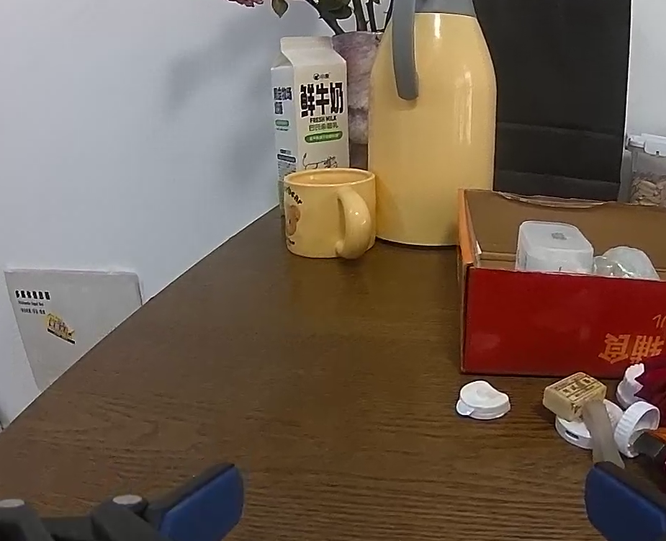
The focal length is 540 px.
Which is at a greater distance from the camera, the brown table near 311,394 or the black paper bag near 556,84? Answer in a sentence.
The black paper bag sits farther back.
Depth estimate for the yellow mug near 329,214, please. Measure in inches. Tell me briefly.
About 20.7 inches.
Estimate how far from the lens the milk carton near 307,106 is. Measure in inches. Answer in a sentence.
That's 24.7 inches.
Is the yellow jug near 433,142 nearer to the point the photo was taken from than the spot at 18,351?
Yep
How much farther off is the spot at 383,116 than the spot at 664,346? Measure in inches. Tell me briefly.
10.2 inches, approximately.
